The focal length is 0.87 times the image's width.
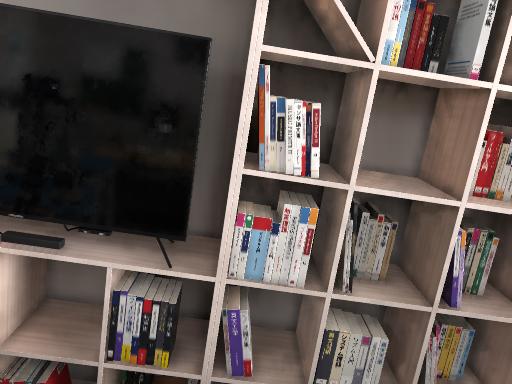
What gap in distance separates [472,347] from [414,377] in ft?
1.418

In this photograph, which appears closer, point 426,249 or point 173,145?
point 173,145

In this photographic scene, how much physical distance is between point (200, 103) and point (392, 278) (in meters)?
0.900

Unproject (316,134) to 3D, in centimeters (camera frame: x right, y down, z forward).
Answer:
(17.3, -16.5, 128.9)

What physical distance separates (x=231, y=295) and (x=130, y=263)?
35.4 centimetres

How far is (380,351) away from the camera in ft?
4.771

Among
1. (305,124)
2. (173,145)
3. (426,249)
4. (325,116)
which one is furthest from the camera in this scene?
(325,116)

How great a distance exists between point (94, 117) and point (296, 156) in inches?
24.30

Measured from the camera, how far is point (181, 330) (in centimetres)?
168.6

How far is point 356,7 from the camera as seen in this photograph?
1547mm

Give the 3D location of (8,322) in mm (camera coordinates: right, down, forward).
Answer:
(-811, 428, 1474)

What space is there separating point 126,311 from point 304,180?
2.271 ft

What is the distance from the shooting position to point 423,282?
4.905 feet

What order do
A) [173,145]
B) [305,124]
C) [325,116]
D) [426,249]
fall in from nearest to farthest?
[305,124] → [173,145] → [426,249] → [325,116]

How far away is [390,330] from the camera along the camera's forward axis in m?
1.712

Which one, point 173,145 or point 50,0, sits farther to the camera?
point 50,0

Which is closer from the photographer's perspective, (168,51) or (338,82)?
(168,51)

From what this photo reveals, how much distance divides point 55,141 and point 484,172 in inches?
52.90

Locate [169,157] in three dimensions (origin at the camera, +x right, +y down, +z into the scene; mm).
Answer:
(-266, -106, 1384)

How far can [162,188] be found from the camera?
1.406m

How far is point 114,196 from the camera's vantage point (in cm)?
140.9

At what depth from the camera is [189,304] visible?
1794 millimetres

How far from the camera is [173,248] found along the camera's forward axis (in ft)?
5.068
